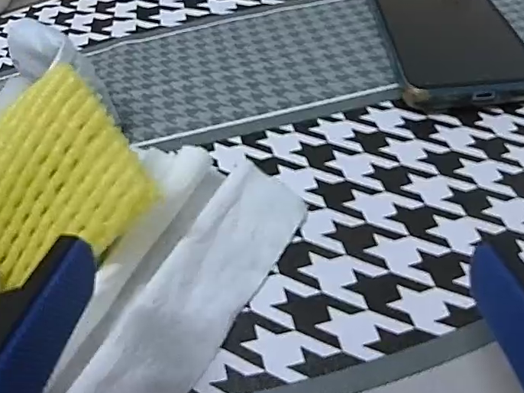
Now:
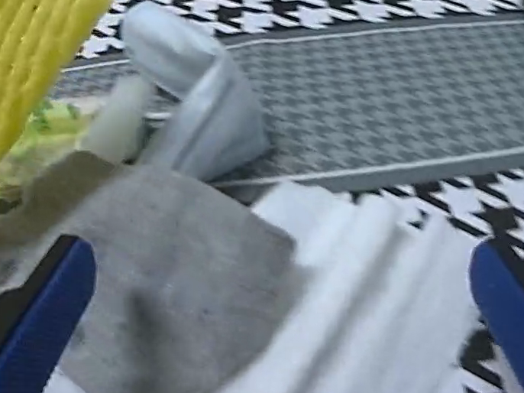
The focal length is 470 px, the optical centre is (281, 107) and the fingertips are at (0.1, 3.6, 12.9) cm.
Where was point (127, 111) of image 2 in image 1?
[6, 104]
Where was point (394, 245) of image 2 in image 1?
[203, 184]
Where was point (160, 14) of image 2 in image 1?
[34, 27]
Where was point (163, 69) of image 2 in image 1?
[37, 71]
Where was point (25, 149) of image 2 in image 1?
out of view
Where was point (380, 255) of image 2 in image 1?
[190, 194]
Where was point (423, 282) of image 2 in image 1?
[229, 211]
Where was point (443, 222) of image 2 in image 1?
[252, 161]
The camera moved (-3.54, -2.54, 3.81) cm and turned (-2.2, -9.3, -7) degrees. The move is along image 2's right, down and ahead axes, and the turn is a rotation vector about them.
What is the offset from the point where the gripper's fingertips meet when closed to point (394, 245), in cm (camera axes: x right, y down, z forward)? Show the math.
In image 1: (203, 184)
Lens distortion: small
With the camera's turn undone = (203, 184) rotated by (2.2, 9.3, 7) degrees = (273, 159)
Parallax in x = 273 - 394 = -121 px
Pixels from centre = 273 - 281 = -8 px
Depth = (focal length * move right - pixels from centre * move ahead) / parallax = (470 * (-3.54) - (-8) * 3.81) / (-121) = (-1663.8 - (-30.48)) / (-121) = -1633.32 / (-121) = 13.5 cm
Right of the camera: about 3.4 cm
Down from the camera: about 4.2 cm
From the fingertips = (right, down, depth) - fingertips = (3.4, 4.2, 13.5) - (0.1, 3.6, 12.9) = (3.3, 0.6, 0.6) cm
Between the fingers? maybe
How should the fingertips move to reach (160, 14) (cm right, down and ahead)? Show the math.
In image 1: (34, 27)
Lens distortion: too large to triangulate
Estimated depth: about 20.7 cm
Right of the camera: about -5.5 cm
Down from the camera: about -4.2 cm
From the fingertips = (right, down, depth) - fingertips = (-5.5, -4.2, 20.7) - (0.1, 3.6, 12.9) = (-5.6, -7.8, 7.8) cm
Between the fingers? no
